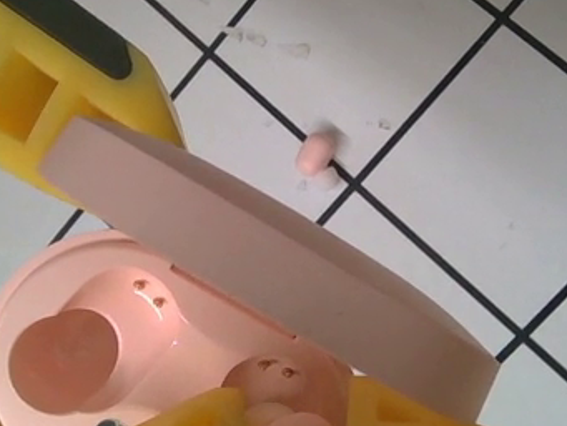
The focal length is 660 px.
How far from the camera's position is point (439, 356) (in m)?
0.071

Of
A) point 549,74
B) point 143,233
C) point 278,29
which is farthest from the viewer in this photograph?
point 278,29

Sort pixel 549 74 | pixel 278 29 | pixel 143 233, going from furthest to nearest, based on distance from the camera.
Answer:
pixel 278 29 → pixel 549 74 → pixel 143 233

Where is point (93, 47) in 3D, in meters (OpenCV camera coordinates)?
(-0.027, -0.024, 0.093)

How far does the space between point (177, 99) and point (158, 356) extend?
25.0 cm

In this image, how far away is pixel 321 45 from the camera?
1.027 feet

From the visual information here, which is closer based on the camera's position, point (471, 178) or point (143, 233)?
point (143, 233)

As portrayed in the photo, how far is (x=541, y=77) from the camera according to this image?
287mm

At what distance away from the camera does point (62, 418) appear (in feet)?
0.311

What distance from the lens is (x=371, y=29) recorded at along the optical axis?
307 mm

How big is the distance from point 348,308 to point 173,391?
4.0 centimetres

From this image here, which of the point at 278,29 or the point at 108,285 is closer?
the point at 108,285

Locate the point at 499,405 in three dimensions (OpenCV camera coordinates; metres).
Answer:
(0.095, 0.084, 0.292)

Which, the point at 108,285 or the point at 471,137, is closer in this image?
the point at 108,285

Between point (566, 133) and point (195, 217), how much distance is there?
258 mm

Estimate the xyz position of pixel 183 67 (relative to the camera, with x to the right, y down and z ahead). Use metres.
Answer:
(-0.051, -0.074, 0.332)

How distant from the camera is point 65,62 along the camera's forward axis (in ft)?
0.302

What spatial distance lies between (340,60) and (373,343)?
25.6cm

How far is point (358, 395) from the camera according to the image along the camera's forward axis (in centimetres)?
8.6

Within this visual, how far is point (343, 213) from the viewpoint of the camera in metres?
0.310

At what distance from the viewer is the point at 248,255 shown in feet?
0.220

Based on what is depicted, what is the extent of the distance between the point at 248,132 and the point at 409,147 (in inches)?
3.10

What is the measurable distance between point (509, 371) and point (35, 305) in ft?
0.804
